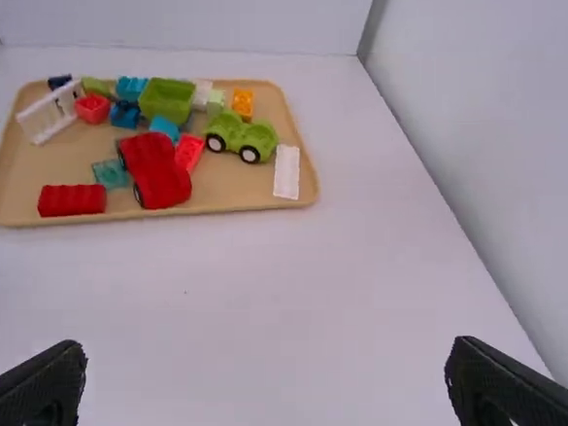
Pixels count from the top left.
(1) Looking at the image, does the long red brick at column 72, row 200 sit to the right of the end effector? Yes or no?
Solution: No.
(2) If I'm looking through this camera, how far away is the long red brick at column 72, row 200? (in cm)
Solution: ~40.0 centimeters.
